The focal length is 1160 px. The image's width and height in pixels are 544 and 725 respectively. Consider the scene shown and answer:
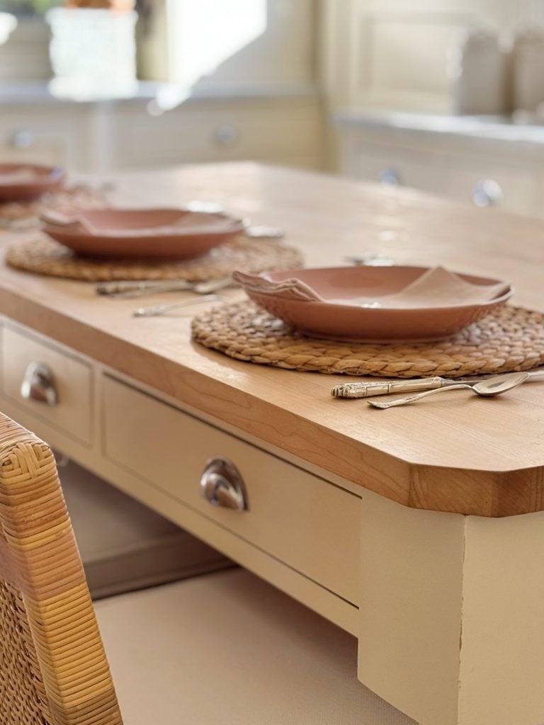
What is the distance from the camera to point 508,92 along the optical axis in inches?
151

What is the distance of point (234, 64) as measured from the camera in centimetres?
459

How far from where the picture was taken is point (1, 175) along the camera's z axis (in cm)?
205

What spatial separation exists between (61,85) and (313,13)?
112cm

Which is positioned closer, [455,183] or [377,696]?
[377,696]

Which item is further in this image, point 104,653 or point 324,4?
point 324,4

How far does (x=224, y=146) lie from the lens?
438cm

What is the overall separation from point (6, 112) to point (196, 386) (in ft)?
10.0

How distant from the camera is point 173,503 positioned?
3.82ft

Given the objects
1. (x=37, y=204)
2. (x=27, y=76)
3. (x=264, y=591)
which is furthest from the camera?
(x=27, y=76)

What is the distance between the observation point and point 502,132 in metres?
3.33

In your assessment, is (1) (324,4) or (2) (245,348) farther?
(1) (324,4)

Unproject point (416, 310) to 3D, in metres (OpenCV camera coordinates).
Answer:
(0.13, -0.05, 1.01)

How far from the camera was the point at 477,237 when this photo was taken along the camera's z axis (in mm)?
1729

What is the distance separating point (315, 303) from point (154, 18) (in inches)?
148

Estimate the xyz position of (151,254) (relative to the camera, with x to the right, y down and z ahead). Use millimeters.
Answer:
(-150, -135, 1453)

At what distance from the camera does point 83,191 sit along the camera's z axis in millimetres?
2023

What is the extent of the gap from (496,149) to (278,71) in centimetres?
157

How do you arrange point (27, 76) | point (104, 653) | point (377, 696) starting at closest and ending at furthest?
point (104, 653) → point (377, 696) → point (27, 76)

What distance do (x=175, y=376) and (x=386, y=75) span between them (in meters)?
3.61

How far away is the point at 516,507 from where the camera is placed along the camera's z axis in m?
0.75

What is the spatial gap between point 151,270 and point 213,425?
0.38m

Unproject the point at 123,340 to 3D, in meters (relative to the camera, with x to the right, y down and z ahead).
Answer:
(-0.14, -0.02, 1.13)
